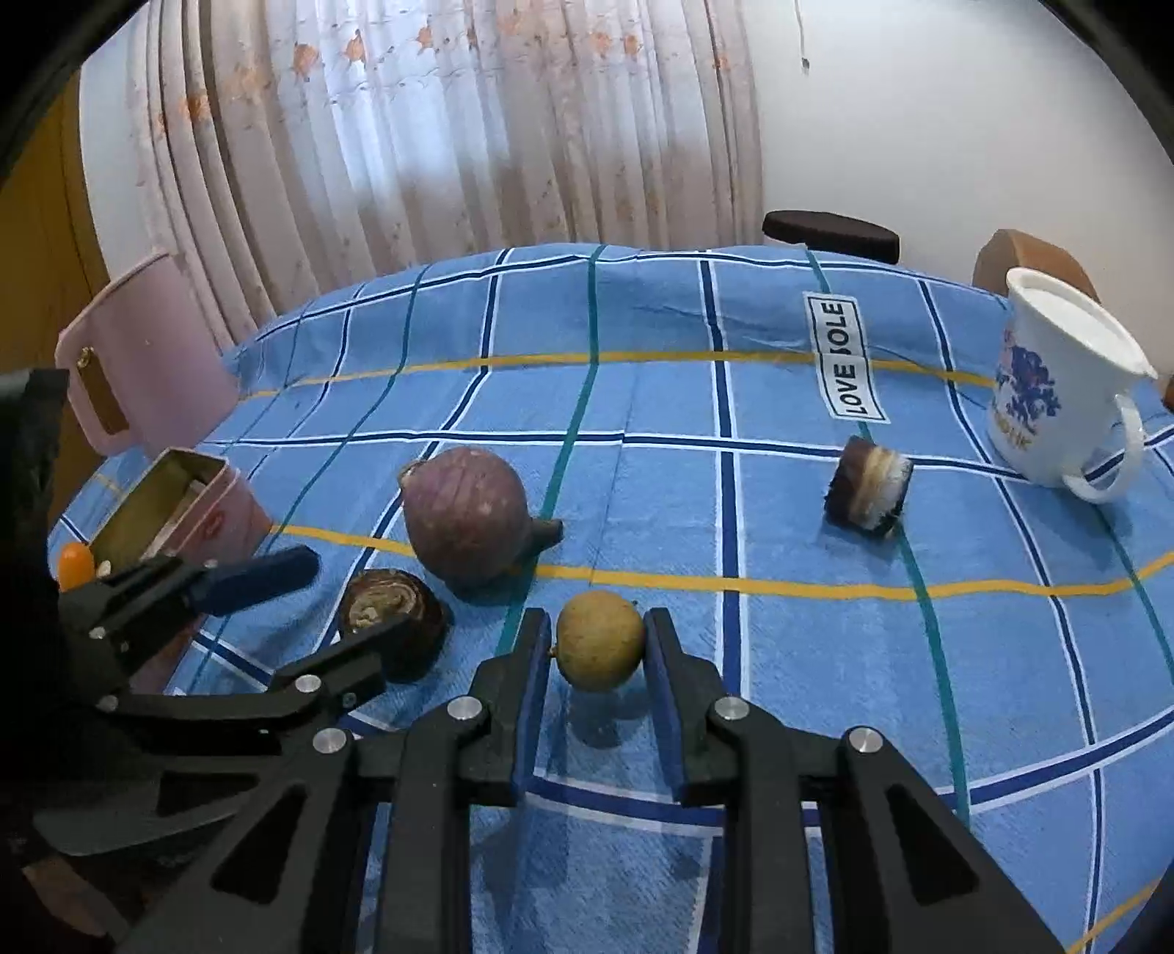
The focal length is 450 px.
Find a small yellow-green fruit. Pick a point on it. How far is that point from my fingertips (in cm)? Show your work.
Where the fingertips would meet: pixel (595, 629), depth ≈ 12.9 cm
Small yellow-green fruit: pixel (596, 650), depth ≈ 10.4 cm
Forward = object depth − fingertip depth = 10.4 − 12.9 = -2.5 cm
Right of the fingertips ≈ 0.0 cm
Down from the fingertips ≈ -0.2 cm
Distance = √(forward² + right² + down²) = √((-2.5)² + 0.0² + (-0.2)²) = 2.5 cm
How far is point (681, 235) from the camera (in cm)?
165.1
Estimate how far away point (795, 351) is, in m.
0.240
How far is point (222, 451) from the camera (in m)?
0.299
